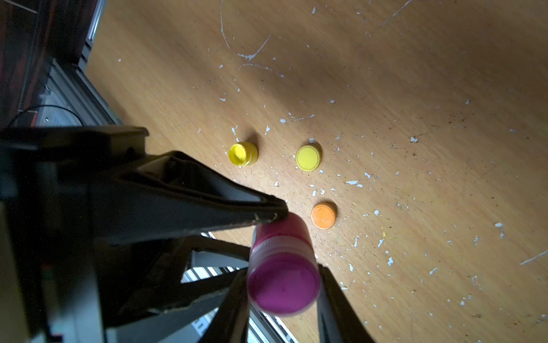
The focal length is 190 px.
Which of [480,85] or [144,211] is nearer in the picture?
[144,211]

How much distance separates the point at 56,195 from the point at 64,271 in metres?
0.025

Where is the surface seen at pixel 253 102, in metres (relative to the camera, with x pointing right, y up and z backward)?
(-0.034, 0.092, -0.281)

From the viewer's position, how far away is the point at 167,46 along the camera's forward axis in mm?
324

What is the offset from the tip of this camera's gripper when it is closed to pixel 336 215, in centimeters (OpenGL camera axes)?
(7.9, -0.6, -16.4)

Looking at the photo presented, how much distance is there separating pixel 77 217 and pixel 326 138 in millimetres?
235

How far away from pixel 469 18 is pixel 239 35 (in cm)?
26.3

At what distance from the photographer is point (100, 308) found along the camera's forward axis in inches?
2.83

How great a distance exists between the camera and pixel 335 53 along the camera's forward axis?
0.235 metres

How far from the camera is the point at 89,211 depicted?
0.210 ft

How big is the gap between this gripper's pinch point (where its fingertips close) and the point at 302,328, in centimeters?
27.6

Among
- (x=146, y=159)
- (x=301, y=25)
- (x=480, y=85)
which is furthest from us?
(x=301, y=25)

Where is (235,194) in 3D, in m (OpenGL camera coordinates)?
(-0.024, -0.013, -0.109)

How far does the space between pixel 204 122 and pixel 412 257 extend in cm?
34.4

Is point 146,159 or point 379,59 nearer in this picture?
point 146,159

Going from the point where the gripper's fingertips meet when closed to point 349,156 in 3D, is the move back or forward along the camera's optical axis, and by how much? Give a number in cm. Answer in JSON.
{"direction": "forward", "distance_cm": 14.9}

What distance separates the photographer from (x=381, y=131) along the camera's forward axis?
228 millimetres

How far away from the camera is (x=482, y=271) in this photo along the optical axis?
0.210 meters

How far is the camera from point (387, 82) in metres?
0.220

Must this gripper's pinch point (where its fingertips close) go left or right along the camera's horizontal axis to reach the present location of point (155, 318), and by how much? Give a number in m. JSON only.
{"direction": "left", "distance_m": 0.053}

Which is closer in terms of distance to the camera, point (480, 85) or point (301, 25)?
point (480, 85)

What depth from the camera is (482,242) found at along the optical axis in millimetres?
207

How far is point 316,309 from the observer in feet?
0.947

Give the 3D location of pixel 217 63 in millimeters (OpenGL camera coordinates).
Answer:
(-91, 153, -294)

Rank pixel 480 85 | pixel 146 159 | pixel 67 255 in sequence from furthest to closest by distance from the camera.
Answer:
pixel 480 85, pixel 146 159, pixel 67 255

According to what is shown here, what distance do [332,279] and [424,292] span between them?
0.242m

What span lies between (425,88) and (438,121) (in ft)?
0.119
